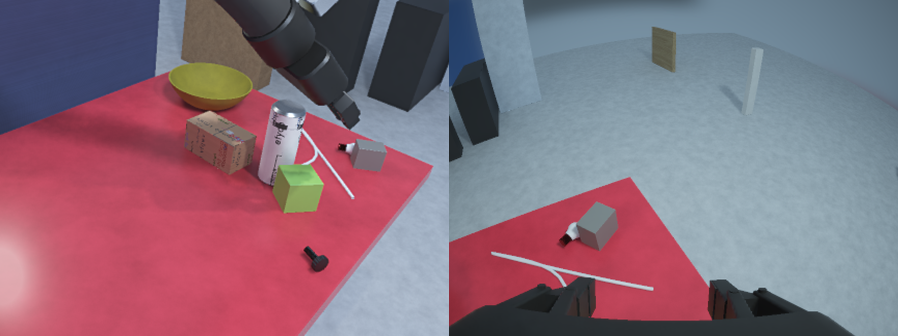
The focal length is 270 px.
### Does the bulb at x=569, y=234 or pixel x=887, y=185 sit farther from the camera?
pixel x=887, y=185

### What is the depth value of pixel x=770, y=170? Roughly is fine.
5 feet

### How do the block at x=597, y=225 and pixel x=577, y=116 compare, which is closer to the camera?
the block at x=597, y=225

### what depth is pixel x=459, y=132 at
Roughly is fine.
6 feet

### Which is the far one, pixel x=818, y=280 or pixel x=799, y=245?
pixel x=799, y=245

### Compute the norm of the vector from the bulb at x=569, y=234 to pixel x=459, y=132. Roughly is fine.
8 feet

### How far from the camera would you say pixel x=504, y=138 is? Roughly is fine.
6 feet

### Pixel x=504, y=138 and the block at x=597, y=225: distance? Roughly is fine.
6 feet

